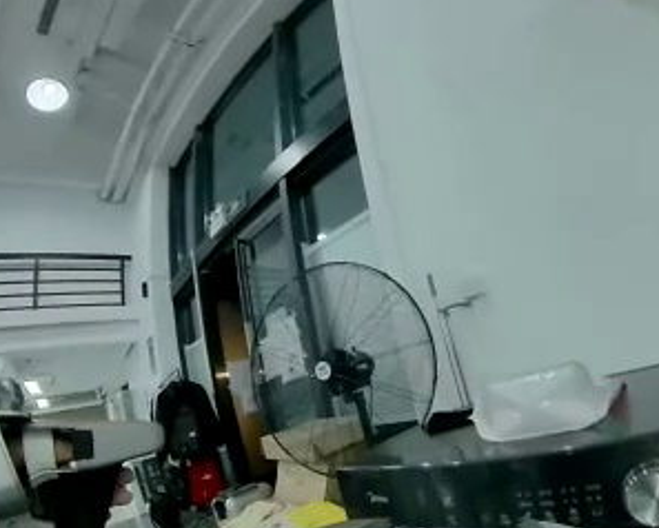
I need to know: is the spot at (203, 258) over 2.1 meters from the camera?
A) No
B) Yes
B
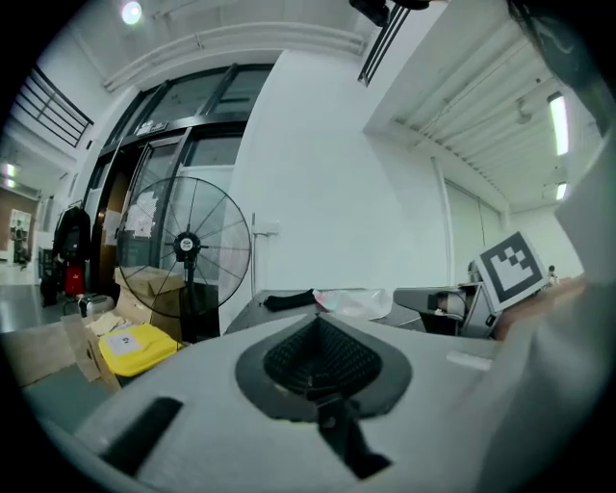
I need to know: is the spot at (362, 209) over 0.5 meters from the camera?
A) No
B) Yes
B
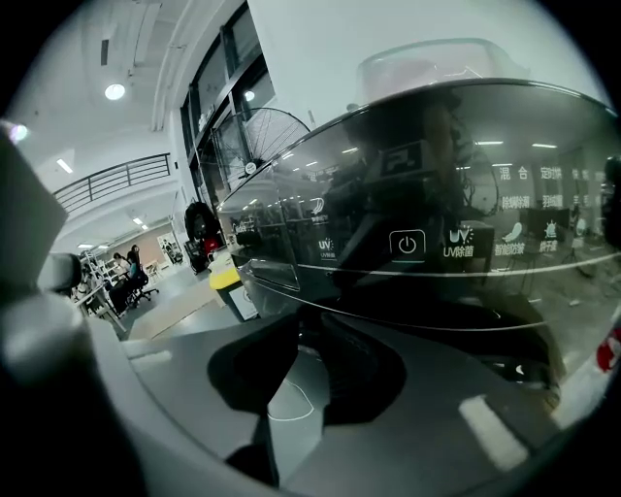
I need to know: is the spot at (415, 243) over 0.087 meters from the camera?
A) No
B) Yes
A
